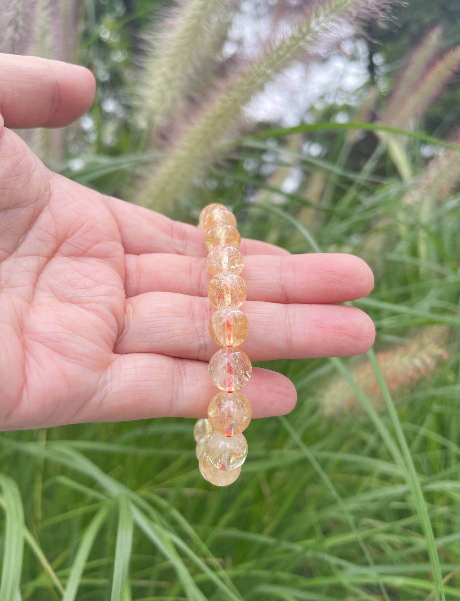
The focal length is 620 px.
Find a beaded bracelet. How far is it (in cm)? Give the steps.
Pixel: (229, 359)
Edges: (222, 205), (224, 483)
Size in the image = √((224 - 222)² + (483 - 205)²) = 278 px
True size ≈ 7.2 cm
Distance = focal length × true size / size in the image = 620 × 7.2 / 278 = 16.1 cm
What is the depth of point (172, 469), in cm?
20.4
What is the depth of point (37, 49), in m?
0.20
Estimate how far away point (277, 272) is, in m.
0.18
